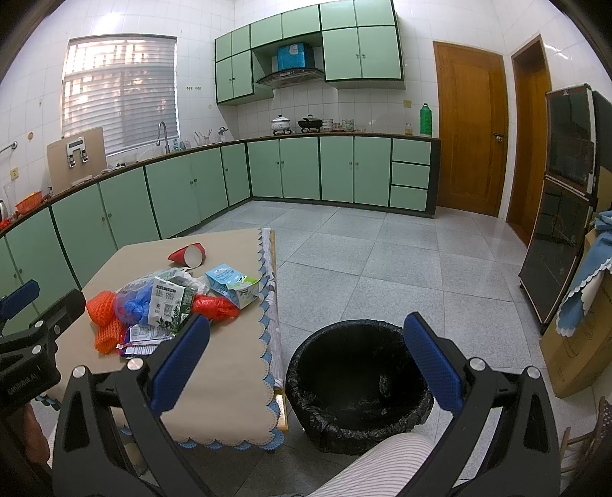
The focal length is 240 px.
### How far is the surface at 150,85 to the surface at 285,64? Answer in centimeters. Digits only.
154.8

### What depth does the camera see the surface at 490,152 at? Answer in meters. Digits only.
1.844

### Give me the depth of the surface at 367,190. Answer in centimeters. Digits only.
220.7

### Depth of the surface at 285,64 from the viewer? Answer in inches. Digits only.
81.5

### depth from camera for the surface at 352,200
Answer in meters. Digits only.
2.325

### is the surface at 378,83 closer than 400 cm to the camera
Yep.

